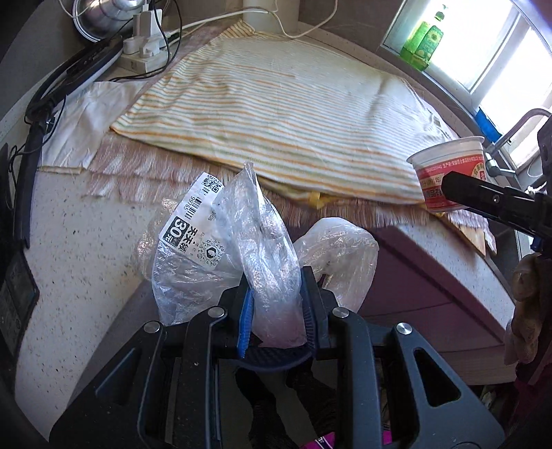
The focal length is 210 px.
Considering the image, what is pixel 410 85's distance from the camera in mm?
431

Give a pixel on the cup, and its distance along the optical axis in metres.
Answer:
(449, 162), 0.099 metres

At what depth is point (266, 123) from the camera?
21.1cm

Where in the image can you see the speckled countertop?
(79, 263)

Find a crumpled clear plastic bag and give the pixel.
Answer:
(191, 265)

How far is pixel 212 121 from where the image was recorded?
19.7 cm

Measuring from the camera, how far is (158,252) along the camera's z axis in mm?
103

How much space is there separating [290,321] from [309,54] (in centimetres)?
51.2

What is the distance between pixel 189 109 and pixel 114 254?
0.168 meters

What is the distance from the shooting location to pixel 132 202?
0.155 meters

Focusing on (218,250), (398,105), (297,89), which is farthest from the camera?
(398,105)

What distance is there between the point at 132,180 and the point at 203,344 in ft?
0.552

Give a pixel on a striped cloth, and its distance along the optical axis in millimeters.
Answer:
(276, 104), 235 millimeters

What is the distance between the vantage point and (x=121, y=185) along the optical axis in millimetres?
156

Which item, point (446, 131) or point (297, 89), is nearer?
point (297, 89)

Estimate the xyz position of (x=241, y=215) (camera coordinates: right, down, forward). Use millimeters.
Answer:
(-19, -2, 113)

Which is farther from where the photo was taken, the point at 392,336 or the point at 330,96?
the point at 330,96

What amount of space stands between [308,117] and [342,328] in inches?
9.22

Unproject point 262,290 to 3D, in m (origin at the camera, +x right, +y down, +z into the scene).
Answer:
(-0.007, 0.035, 0.100)

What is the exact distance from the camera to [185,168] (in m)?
0.176

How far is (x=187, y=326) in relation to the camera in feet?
0.212
